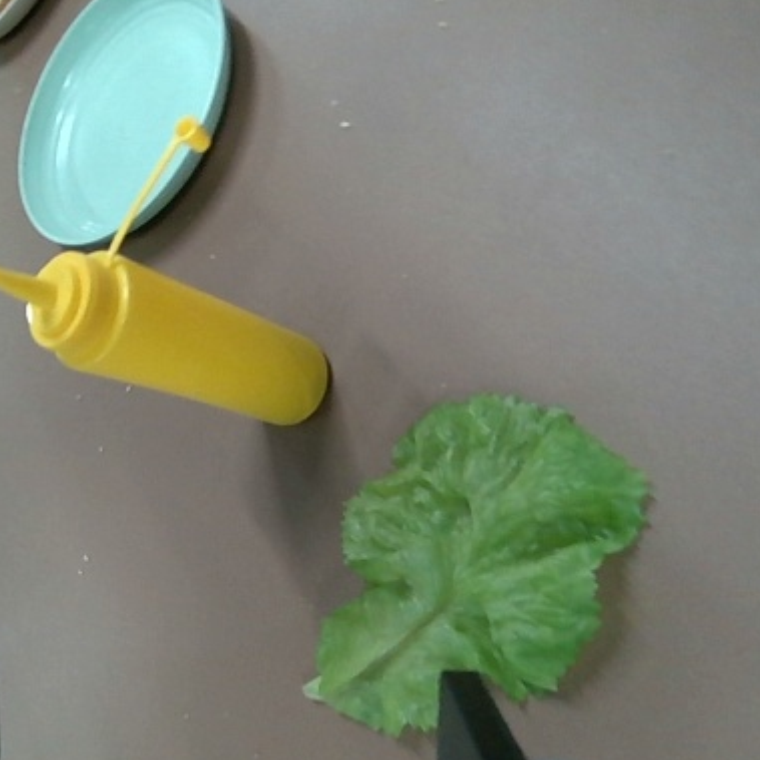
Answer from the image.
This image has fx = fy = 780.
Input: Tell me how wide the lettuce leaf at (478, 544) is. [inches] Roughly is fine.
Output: around 4 inches
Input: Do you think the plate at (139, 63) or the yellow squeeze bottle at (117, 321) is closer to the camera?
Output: the yellow squeeze bottle
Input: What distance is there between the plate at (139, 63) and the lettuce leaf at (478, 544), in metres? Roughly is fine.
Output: around 0.41 metres
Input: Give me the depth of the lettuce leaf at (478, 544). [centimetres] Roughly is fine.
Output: around 31 centimetres
